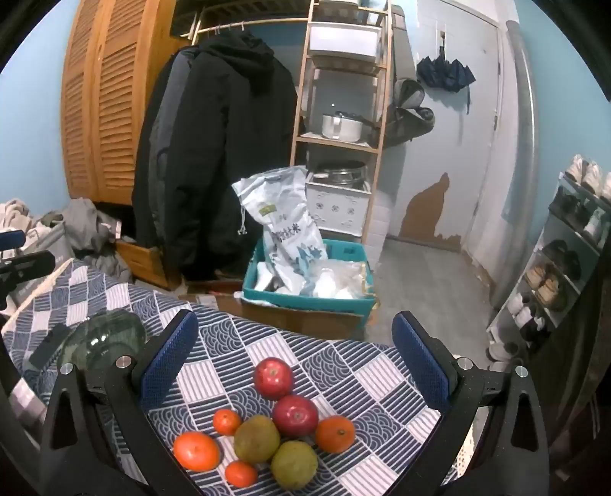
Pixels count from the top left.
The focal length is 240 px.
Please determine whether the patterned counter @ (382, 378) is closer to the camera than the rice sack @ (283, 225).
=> yes
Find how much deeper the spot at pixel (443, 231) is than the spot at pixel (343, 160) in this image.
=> 624 millimeters
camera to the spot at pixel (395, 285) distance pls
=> 1229 millimeters
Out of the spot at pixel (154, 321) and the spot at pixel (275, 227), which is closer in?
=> the spot at pixel (154, 321)
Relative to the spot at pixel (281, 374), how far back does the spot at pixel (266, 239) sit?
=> 305 millimeters
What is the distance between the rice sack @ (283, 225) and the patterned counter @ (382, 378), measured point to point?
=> 465 millimeters
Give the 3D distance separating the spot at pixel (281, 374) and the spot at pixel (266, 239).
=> 382 millimeters
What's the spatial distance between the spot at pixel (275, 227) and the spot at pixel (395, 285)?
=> 903 millimeters
